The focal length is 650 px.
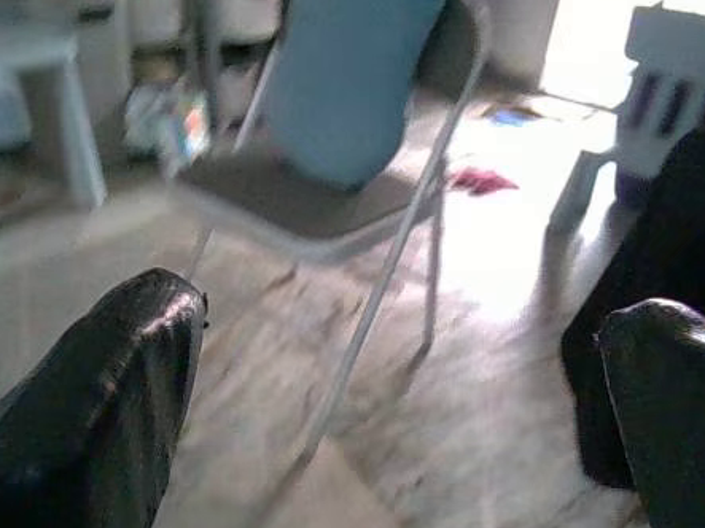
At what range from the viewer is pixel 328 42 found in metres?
1.03

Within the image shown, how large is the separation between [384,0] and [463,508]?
2.568 feet

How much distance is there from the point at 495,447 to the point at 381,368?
261 millimetres

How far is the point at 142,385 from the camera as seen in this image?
7.5 cm

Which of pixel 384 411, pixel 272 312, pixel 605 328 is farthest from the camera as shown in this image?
pixel 272 312

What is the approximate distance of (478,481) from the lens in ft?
3.35

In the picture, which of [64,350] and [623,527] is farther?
[623,527]

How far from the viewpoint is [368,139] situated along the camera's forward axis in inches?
39.35

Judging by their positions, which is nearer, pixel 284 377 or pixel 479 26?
pixel 479 26

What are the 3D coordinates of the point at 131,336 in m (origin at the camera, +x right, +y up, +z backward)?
(-0.026, -0.009, -0.075)

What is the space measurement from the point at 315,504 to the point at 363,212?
0.45 meters

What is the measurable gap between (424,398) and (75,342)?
112.6 cm

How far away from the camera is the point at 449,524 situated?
95.1 centimetres

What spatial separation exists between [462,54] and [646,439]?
950mm

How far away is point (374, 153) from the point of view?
3.305ft

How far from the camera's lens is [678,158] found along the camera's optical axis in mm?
621

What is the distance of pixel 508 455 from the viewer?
1.07 meters

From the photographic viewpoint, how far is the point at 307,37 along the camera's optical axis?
105.4 centimetres

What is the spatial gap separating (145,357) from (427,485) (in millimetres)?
1002

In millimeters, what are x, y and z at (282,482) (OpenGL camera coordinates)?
(-109, -342, -985)

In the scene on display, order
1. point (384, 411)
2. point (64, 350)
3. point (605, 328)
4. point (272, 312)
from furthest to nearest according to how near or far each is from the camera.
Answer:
point (272, 312) > point (384, 411) > point (605, 328) > point (64, 350)

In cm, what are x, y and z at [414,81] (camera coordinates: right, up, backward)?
(9.5, 27.8, -100.3)

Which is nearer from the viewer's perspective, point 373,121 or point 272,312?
point 373,121
